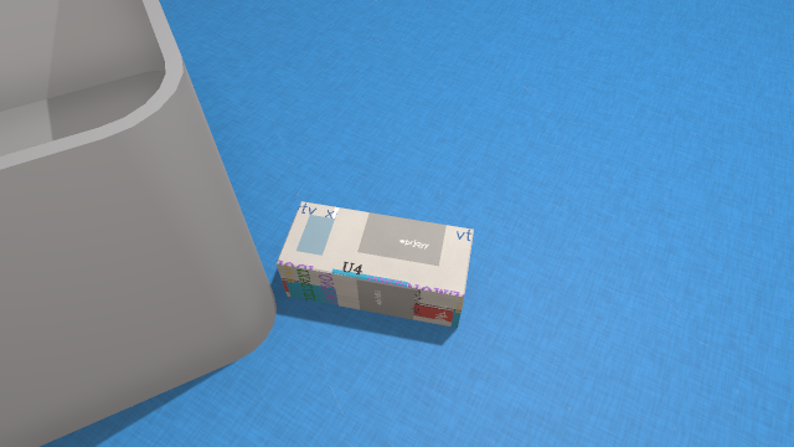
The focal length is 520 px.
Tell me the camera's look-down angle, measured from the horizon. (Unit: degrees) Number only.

53

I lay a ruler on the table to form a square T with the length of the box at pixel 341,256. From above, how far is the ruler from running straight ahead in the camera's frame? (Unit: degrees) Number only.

12

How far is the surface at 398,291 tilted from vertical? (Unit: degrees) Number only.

1

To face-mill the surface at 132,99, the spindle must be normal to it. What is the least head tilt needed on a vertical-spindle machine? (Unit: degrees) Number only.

0

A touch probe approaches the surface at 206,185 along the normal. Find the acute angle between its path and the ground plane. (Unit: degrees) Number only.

0

